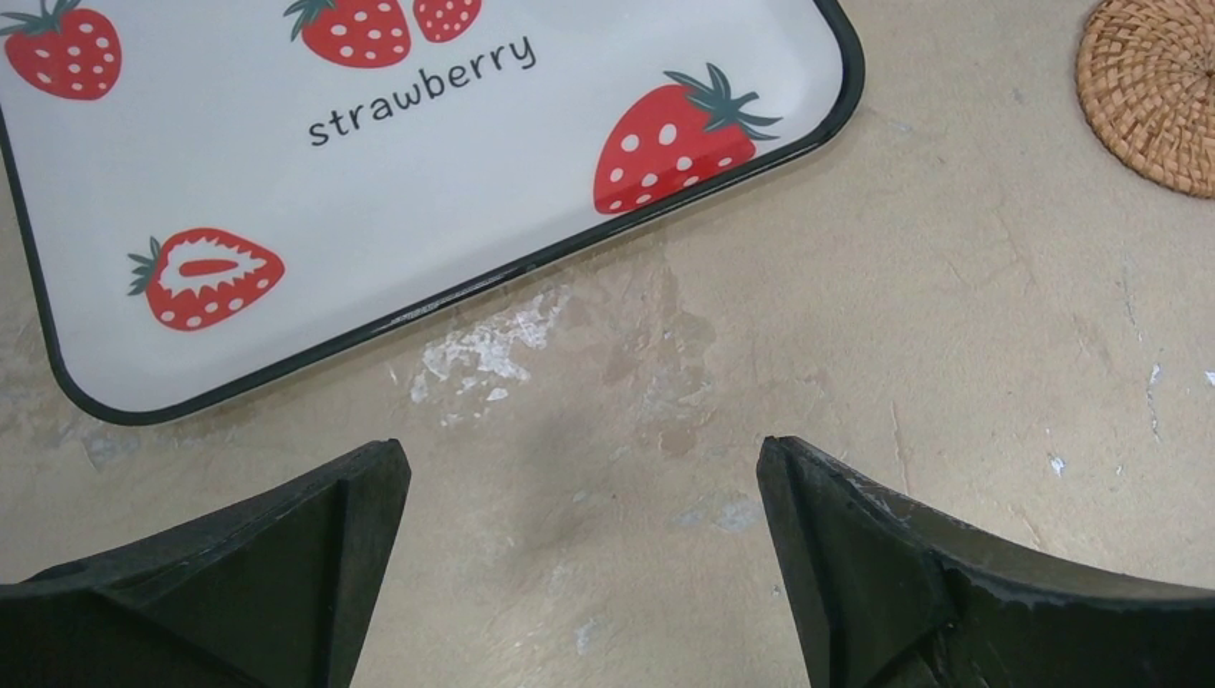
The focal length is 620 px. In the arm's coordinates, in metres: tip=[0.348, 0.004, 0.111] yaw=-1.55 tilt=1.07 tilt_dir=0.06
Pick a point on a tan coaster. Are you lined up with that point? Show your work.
Tan coaster: at (1145, 63)
Where the gripper would land if lowered vertically: (614, 472)
Offset right in the picture ≈ 0.226 m
Offset up in the picture ≈ 0.169 m
Picture right, in the arm's axes = (cos(yaw), sin(yaw)) = (cos(-1.55), sin(-1.55)) = (0.021, -1.000)
Picture up, in the arm's axes = (-sin(yaw), cos(yaw)) = (1.000, 0.021)
Move = offset right × picture right + offset up × picture up = 0.226 × (0.021, -1.000) + 0.169 × (1.000, 0.021) = (0.174, -0.222) m
New position = tip + move = (0.348, 0.004) + (0.174, -0.222) = (0.522, -0.218) m
Distance to move = √(0.174² + (-0.222)²) = 0.282 m
Lined up (within 0.02 m)? 0.282 ≥ 0.02, so no
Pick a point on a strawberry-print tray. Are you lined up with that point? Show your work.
Strawberry-print tray: at (301, 165)
Where the gripper would land if lowered vertically: (614, 472)
Offset right in the picture ≈ -0.138 m
Offset up in the picture ≈ 0.133 m
Picture right, in the arm's axes = (cos(yaw), sin(yaw)) = (cos(-1.55), sin(-1.55)) = (0.021, -1.000)
Picture up, in the arm's axes = (-sin(yaw), cos(yaw)) = (1.000, 0.021)
Move = offset right × picture right + offset up × picture up = -0.138 × (0.021, -1.000) + 0.133 × (1.000, 0.021) = (0.130, 0.141) m
New position = tip + move = (0.348, 0.004) + (0.130, 0.141) = (0.478, 0.145) m
Distance to move = √(0.130² + 0.141²) = 0.192 m
Lined up (within 0.02 m)? 0.192 ≥ 0.02, so no
